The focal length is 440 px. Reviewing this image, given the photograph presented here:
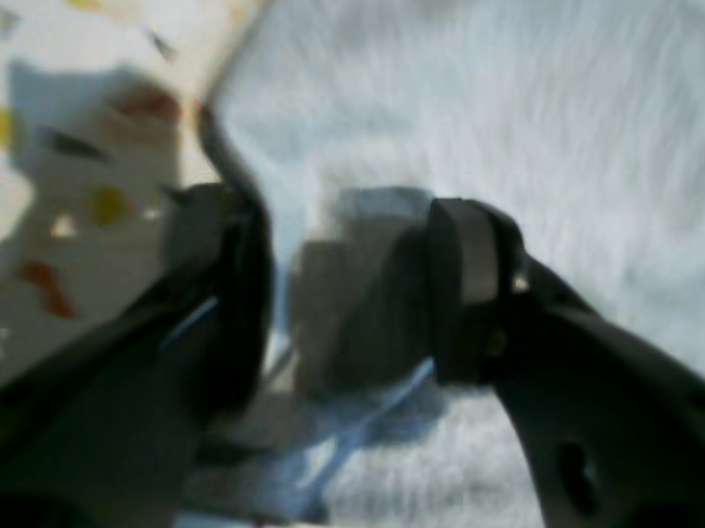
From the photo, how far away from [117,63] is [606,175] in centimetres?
16.7

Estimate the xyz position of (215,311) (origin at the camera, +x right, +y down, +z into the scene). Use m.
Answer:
(-0.027, 0.009, 0.087)

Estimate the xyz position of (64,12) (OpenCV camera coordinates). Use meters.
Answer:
(-0.088, -0.077, 0.136)

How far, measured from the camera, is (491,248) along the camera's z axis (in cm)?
8.8

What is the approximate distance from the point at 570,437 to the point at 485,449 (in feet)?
0.230

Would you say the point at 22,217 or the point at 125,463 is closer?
the point at 125,463

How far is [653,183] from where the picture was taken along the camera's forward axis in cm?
15.6

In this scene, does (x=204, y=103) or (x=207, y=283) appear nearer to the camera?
(x=207, y=283)

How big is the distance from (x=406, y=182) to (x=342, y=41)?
0.055 meters

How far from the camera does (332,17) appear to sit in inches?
5.76

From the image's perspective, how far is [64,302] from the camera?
12.7 centimetres

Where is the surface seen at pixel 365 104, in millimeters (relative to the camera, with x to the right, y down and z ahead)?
(4, -52, 141)

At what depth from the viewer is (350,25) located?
14.7 centimetres

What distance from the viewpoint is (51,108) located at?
133 millimetres

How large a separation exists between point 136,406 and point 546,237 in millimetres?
133

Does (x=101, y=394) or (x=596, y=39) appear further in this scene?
(x=596, y=39)

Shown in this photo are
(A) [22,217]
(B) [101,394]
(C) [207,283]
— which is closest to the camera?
(B) [101,394]

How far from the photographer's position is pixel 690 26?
6.36 inches

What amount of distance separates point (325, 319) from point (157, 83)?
9.0cm

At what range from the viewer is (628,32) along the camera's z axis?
0.158 metres

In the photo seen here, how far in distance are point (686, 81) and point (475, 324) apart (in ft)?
0.485

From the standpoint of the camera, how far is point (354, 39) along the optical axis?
0.147m

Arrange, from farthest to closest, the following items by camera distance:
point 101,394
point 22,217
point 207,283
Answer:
point 22,217, point 207,283, point 101,394
